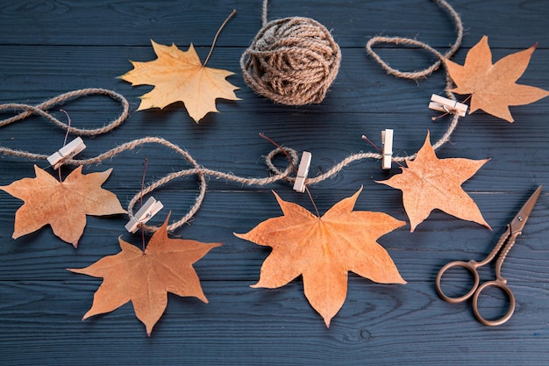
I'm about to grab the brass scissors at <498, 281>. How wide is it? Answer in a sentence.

I'd put it at 5.9 cm.

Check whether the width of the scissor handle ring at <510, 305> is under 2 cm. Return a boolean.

False

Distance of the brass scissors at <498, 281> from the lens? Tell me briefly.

60.4 cm or so.

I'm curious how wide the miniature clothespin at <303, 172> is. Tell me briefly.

Around 0.9 cm, I'd say.

